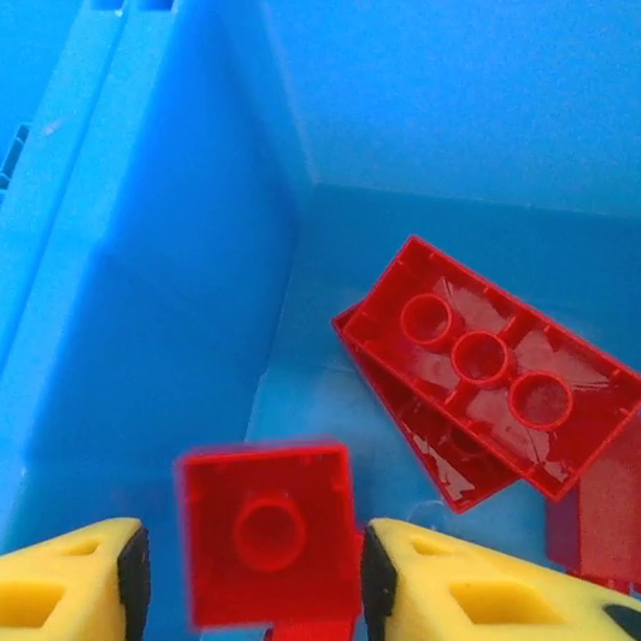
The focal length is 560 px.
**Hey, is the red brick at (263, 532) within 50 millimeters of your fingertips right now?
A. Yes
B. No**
A.

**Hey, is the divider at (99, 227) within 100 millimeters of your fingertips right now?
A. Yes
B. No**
A.

